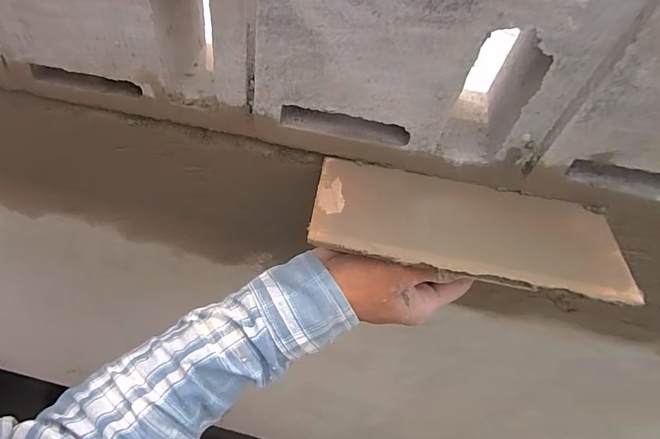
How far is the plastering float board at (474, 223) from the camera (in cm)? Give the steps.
Endpoints: (313, 202), (627, 263)
True size ≈ 22.7 cm
Size in pixels = √((627 - 313)² + (263 - 202)²) = 320 px
Focal length ≈ 420 px
Depth = focal length × true size / size in pixels = 420 × 22.7 / 320 = 29.8 cm
